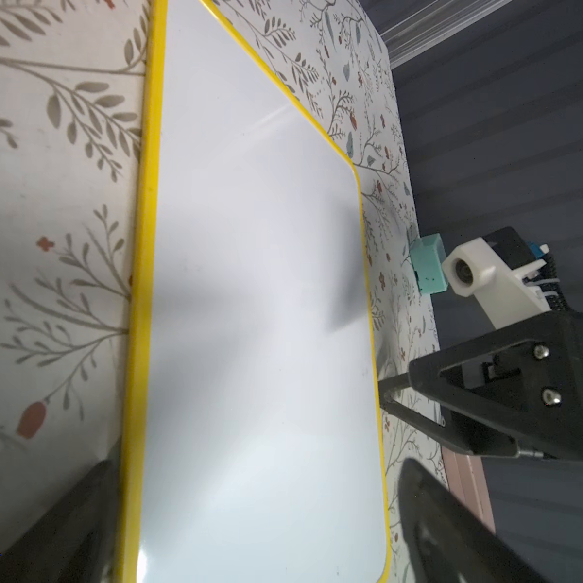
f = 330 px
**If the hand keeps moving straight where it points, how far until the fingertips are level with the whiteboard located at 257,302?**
It's 80 mm.

